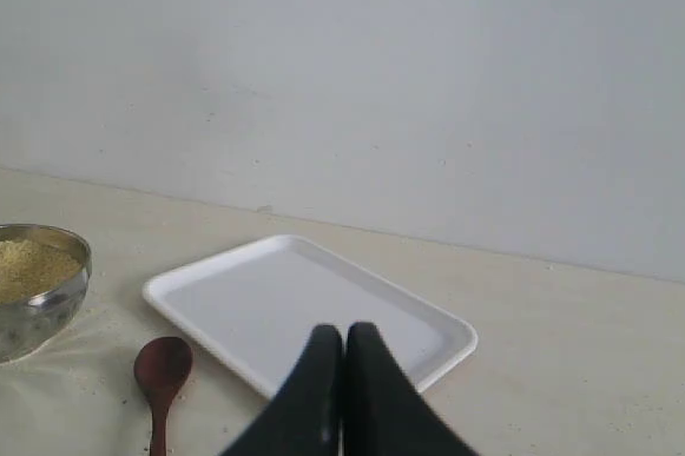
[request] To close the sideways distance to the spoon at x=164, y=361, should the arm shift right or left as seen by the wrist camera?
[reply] left
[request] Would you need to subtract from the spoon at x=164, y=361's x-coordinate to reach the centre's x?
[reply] no
